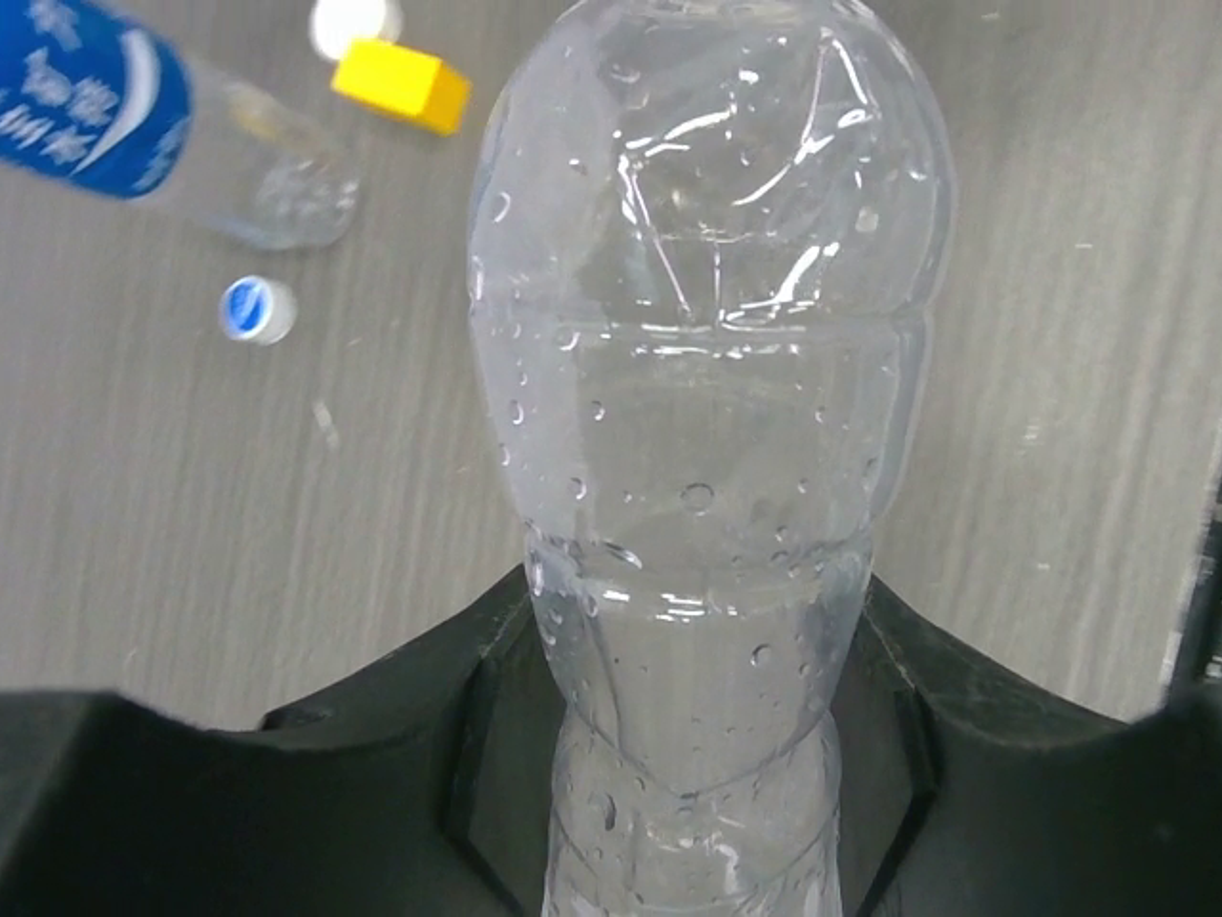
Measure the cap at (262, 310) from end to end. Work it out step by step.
True size ≈ 3.6 cm
Edge pixels: (220, 304), (295, 315)
Size in pixels = √((295 - 220)² + (315 - 304)²) = 76 px
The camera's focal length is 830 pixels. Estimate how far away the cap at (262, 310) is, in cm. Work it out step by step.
Depth = focal length × true size / size in pixels = 830 × 3.6 / 76 = 39.3 cm
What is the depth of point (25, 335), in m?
0.46
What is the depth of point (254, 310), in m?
0.39
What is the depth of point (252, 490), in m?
0.41
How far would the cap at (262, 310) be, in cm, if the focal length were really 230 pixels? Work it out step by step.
Depth = focal length × true size / size in pixels = 230 × 3.6 / 76 = 10.9 cm
